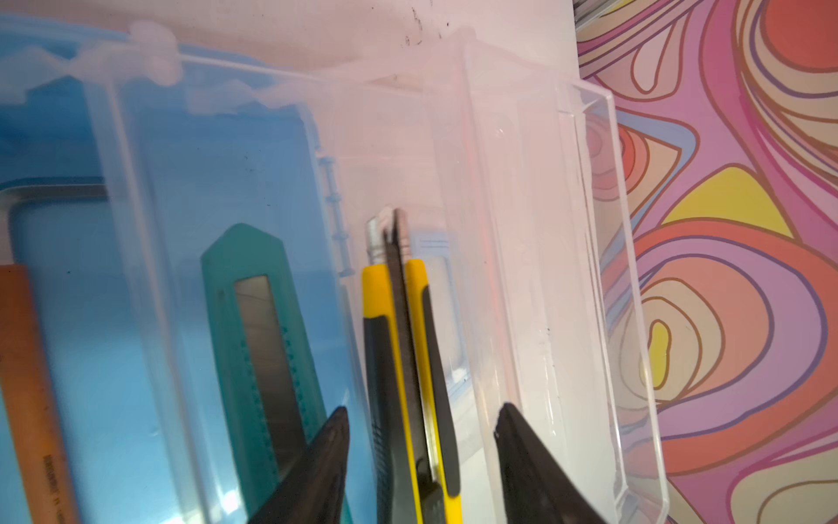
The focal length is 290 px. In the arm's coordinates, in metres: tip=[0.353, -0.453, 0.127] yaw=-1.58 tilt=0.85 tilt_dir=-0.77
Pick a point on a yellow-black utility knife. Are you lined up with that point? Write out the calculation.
Yellow-black utility knife: pixel (408, 339)
Where the gripper would land if lowered straight down: (374, 399)
Gap right in the image ≈ 0.016 m
Gap up in the image ≈ 0.020 m
Image right, in the arm's axes = (cos(yaw), sin(yaw)) = (cos(-1.58), sin(-1.58)) = (-0.009, -1.000)
Image up, in the arm's axes = (-sin(yaw), cos(yaw)) = (1.000, -0.009)
Move = gap right * image right + gap up * image up = 0.016 * (-0.009, -1.000) + 0.020 * (1.000, -0.009) = (0.020, -0.016) m
Target = tip + move = (0.353, -0.453) + (0.020, -0.016) = (0.373, -0.469) m
Length of the move = sqrt(0.020^2 + (-0.016)^2) = 0.026 m
Lined up (within 0.02 m)? 0.026 >= 0.02, so no
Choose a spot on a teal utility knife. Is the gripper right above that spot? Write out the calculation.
Teal utility knife: pixel (259, 318)
Where the gripper would land if lowered straight down: (374, 399)
Gap right in the image ≈ -0.042 m
Gap up in the image ≈ 0.032 m
Image right, in the arm's axes = (cos(yaw), sin(yaw)) = (cos(-1.58), sin(-1.58)) = (-0.009, -1.000)
Image up, in the arm's axes = (-sin(yaw), cos(yaw)) = (1.000, -0.009)
Move = gap right * image right + gap up * image up = -0.042 * (-0.009, -1.000) + 0.032 * (1.000, -0.009) = (0.032, 0.042) m
Target = tip + move = (0.353, -0.453) + (0.032, 0.042) = (0.385, -0.411) m
Length of the move = sqrt(0.032^2 + 0.042^2) = 0.053 m
Lined up (within 0.02 m)? 0.053 >= 0.02, so no
